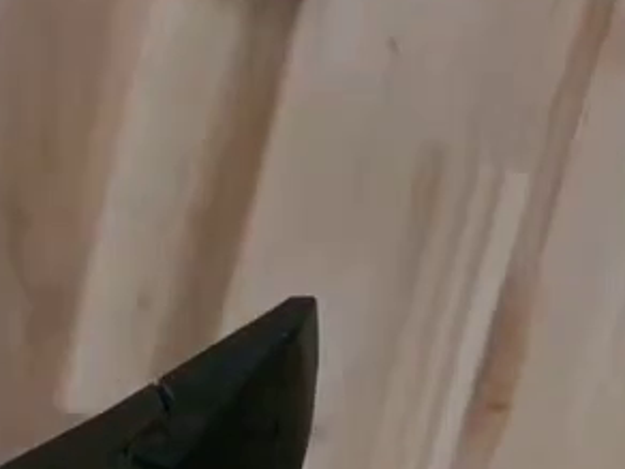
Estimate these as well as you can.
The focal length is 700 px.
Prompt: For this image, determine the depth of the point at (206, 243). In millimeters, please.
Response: 239 millimeters

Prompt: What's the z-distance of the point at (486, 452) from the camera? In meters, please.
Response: 0.254 meters

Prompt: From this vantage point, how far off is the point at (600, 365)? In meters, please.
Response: 0.250 meters

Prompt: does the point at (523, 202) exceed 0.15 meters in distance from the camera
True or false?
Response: true

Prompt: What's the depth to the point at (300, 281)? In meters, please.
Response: 0.242 meters

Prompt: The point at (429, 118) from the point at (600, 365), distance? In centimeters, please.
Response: 11.3 centimeters

